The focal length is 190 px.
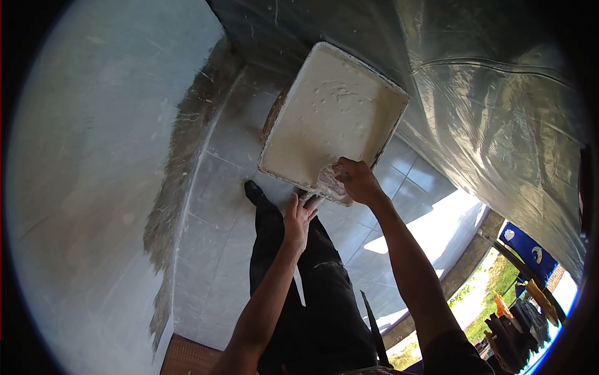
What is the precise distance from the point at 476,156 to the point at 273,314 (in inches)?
28.79

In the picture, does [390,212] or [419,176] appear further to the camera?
[419,176]

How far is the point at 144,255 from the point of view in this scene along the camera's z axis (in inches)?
22.28

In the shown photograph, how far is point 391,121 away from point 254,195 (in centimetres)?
74.1

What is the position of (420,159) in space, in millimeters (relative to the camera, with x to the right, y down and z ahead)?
(818, -217, 1087)

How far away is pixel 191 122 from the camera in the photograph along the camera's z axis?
23.29 inches

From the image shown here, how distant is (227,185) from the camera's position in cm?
99.3

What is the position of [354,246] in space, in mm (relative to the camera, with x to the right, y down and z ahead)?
(375, 363, 1216)

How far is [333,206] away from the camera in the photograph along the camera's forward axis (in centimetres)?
109.8

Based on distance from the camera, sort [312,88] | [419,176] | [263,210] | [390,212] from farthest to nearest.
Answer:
1. [419,176]
2. [263,210]
3. [312,88]
4. [390,212]

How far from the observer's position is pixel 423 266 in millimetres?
276

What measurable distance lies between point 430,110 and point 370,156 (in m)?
0.22

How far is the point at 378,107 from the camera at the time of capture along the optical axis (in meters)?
0.45

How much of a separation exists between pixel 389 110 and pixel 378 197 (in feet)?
0.92

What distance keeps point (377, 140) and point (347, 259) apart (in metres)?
0.98

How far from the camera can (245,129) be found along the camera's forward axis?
2.973ft

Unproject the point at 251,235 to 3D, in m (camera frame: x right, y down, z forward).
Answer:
(-0.287, 0.256, 1.103)

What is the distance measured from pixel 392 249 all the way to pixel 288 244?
213 millimetres

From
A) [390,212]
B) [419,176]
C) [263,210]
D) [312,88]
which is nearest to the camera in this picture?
[390,212]

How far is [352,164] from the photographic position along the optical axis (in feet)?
1.28

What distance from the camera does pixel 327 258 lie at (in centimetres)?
73.2

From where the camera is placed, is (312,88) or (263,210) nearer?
(312,88)
